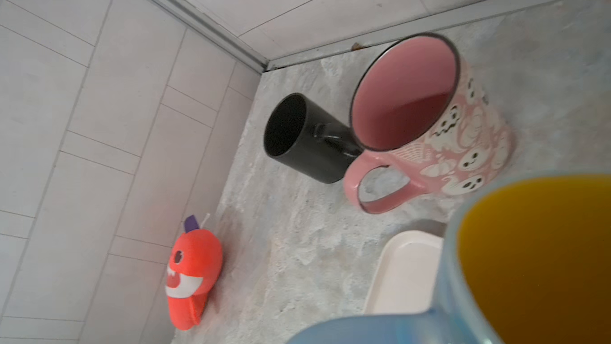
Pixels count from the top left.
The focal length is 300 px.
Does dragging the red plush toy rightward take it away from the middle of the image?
no

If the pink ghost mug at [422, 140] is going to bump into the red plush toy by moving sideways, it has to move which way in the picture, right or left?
left

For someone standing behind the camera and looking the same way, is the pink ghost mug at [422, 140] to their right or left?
right

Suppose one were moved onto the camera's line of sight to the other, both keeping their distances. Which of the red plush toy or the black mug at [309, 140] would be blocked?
the red plush toy

